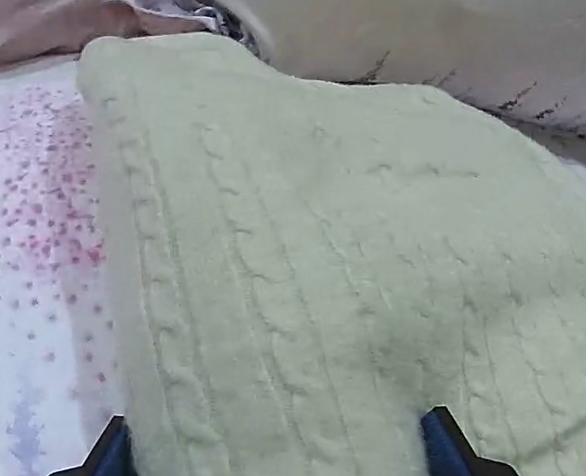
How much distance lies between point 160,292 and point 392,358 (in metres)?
0.05

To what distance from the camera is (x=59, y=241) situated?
0.17 m

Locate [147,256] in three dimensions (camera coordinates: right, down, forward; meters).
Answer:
(-0.033, 0.004, 0.107)

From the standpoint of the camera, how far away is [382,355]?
104 mm

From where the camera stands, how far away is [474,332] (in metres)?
0.12

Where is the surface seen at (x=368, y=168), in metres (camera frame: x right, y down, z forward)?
(0.024, -0.022, 0.154)

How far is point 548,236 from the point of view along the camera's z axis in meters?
0.16

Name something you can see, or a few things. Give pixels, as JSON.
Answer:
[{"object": "cream cable-knit sweater", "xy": [322, 287]}]

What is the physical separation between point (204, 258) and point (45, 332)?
0.07 metres

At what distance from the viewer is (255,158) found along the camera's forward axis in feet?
0.44

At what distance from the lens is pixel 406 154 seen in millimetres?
169

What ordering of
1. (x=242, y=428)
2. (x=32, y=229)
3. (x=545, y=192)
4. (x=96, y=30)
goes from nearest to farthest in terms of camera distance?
(x=242, y=428), (x=32, y=229), (x=545, y=192), (x=96, y=30)

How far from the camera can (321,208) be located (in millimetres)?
129

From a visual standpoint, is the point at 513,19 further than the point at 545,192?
Yes

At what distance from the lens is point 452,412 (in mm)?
109

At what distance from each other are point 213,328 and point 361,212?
5.7cm

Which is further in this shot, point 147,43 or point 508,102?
point 508,102

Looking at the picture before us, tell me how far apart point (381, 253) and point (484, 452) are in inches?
2.23
